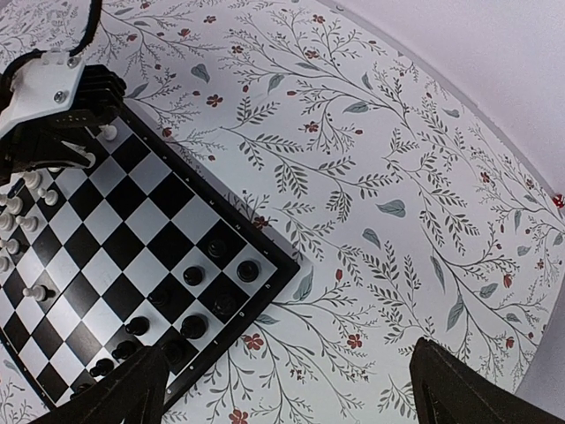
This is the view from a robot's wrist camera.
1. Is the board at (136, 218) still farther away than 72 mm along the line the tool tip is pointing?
Yes.
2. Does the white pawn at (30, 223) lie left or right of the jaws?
left
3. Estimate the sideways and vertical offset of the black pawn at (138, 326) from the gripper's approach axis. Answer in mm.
120 to the left / 90 down
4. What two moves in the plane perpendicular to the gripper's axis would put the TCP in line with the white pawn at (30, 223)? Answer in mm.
251 to the left / 20 down
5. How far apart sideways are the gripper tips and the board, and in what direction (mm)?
131 to the left
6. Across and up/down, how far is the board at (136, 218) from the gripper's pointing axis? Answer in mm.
131 to the left / 24 down
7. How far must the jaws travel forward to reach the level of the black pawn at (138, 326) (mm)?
92
